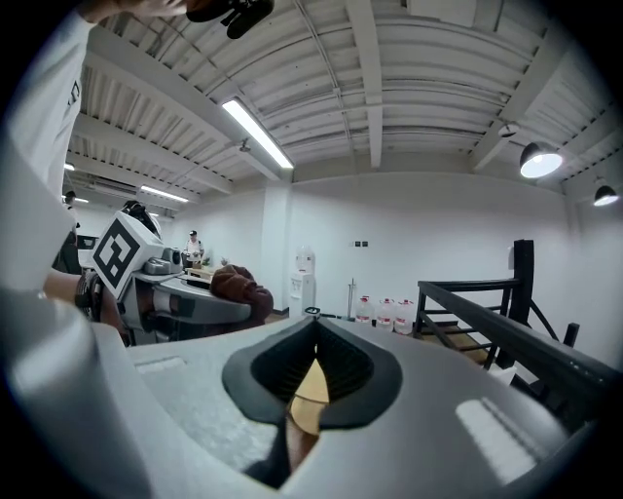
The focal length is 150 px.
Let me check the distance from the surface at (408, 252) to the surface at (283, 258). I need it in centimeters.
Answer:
181.7 centimeters
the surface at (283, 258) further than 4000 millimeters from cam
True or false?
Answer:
false
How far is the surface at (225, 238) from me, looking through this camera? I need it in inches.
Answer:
120.4 inches
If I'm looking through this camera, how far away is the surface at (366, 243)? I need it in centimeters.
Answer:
199.5 centimeters
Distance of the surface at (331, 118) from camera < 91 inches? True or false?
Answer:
true
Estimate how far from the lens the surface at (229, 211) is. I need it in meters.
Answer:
3.109 meters
